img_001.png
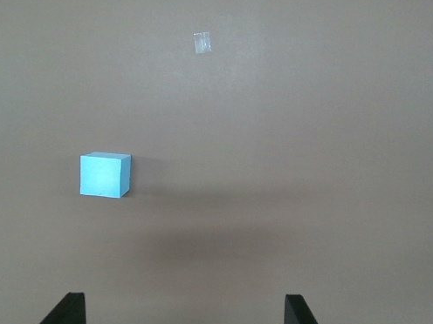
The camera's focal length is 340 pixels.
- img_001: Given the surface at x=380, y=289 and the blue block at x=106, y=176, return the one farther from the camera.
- The surface at x=380, y=289.
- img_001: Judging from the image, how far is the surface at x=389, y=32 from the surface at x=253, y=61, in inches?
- 8.3 inches.
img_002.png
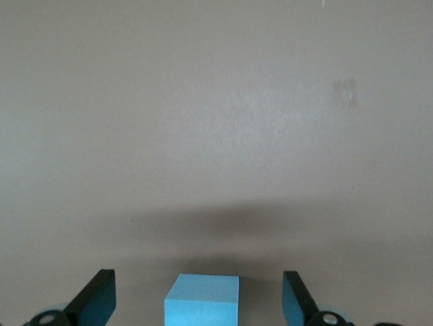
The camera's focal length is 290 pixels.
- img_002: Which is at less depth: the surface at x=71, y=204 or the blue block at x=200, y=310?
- The blue block at x=200, y=310.
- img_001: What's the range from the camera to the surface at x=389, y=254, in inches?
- 22.7 inches.
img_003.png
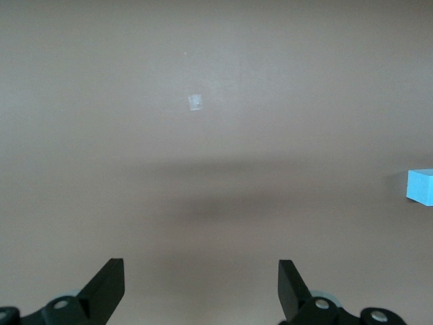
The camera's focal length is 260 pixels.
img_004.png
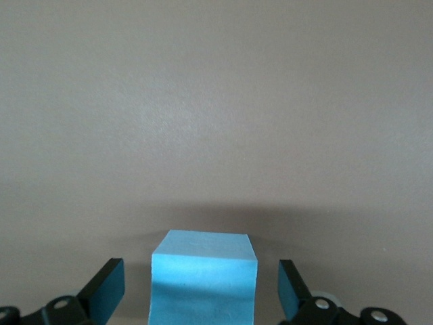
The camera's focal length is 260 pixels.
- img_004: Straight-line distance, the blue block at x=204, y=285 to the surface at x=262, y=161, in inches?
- 3.8 inches.
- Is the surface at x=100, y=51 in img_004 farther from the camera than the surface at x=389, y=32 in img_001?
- No.
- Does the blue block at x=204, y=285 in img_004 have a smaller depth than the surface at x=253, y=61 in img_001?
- Yes.
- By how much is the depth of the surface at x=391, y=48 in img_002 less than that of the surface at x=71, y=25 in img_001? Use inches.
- 9.6 inches.
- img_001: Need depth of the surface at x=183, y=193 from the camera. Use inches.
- 22.0 inches.
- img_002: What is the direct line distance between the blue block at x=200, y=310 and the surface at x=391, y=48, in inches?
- 11.6 inches.
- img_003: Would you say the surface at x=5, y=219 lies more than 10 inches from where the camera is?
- Yes.
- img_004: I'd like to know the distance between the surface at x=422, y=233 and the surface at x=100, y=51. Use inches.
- 11.1 inches.
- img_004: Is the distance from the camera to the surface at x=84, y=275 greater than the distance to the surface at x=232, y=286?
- Yes.
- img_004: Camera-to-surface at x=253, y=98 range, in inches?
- 7.7 inches.
